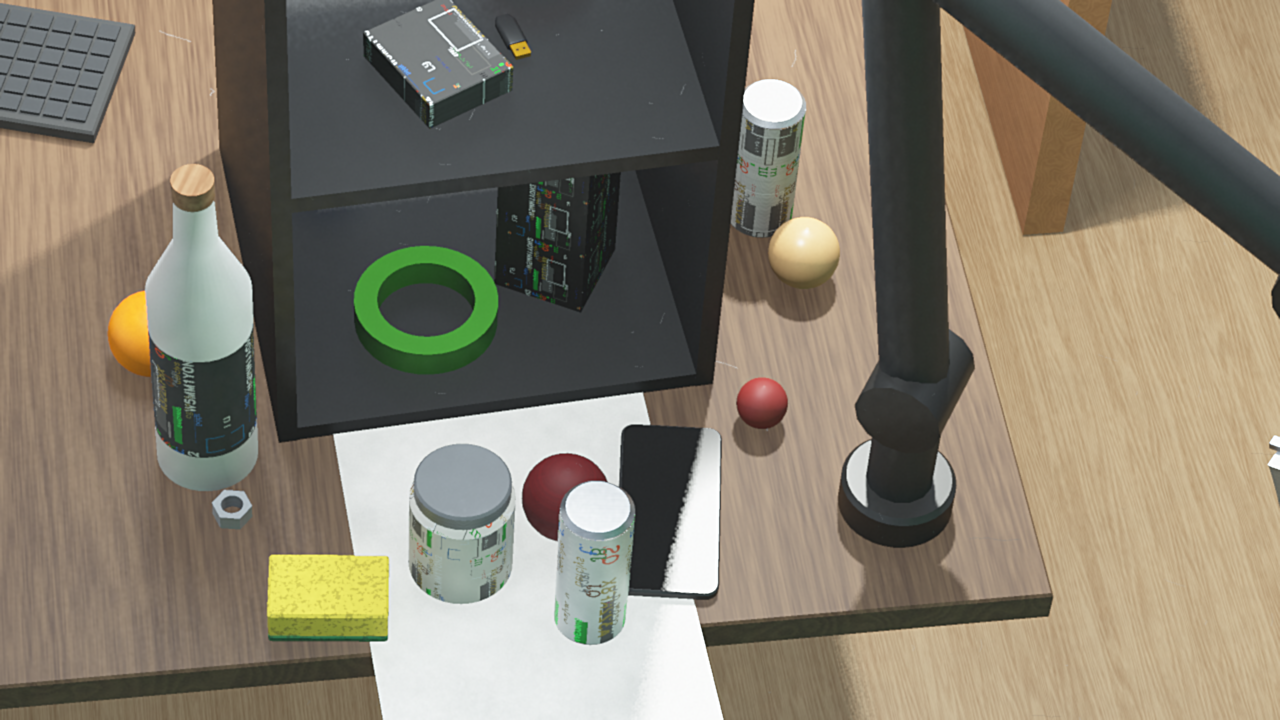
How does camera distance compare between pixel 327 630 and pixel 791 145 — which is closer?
pixel 327 630

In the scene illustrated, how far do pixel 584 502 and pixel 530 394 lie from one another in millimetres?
234

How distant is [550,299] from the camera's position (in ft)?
9.40

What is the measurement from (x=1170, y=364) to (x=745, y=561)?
1.19 m

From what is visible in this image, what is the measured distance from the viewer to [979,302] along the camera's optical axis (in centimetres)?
385.7

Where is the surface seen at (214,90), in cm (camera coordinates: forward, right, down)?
(302.0, -35.0, -22.2)

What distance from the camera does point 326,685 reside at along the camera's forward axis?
137.63 inches

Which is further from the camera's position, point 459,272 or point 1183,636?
point 1183,636

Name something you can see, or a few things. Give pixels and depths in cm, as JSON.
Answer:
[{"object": "box", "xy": [437, 62], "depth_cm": 264.0}, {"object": "can", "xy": [593, 562], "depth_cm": 259.6}]

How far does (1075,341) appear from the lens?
12.562 feet

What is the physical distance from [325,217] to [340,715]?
0.72m

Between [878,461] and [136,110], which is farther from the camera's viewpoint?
[136,110]

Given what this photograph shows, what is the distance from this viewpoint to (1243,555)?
3.66m

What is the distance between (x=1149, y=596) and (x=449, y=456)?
117.2 cm

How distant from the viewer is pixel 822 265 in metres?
2.88

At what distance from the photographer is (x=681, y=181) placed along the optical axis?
2.79m

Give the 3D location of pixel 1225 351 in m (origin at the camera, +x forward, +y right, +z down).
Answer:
(3.831, 0.611, -0.009)

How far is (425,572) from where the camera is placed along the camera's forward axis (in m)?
2.67
